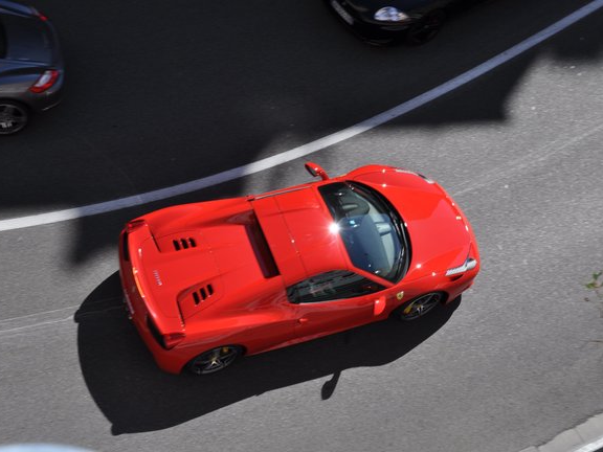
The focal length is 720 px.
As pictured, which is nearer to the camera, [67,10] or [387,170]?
[387,170]

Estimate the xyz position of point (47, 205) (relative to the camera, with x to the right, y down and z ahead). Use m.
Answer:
(-2.93, -0.24, 8.30)

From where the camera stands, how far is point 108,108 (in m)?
9.16

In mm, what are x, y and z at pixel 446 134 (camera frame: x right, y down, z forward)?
(1868, -1180, 9273)

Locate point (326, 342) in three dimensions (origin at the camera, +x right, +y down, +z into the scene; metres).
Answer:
(0.26, 1.23, 7.59)

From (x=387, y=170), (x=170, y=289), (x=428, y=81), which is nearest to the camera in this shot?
(x=170, y=289)

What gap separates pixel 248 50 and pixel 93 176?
287cm

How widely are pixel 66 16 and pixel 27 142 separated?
2.33 metres

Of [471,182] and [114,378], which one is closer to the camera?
[114,378]

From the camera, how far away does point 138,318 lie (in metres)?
6.87

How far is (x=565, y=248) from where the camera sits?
842 centimetres

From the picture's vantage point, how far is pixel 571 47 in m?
10.3

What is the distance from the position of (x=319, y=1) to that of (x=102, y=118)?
3.68 metres

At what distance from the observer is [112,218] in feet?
27.1

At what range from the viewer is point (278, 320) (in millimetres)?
6887

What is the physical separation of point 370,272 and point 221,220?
5.16 feet

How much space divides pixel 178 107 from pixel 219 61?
99 cm

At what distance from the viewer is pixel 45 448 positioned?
6172 millimetres

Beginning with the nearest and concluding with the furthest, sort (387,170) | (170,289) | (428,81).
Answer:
(170,289) → (387,170) → (428,81)

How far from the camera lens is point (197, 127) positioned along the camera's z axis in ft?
29.8

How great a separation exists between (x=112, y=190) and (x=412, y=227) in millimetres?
3548

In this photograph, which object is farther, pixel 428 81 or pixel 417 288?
pixel 428 81

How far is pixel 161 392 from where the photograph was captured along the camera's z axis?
7.18m
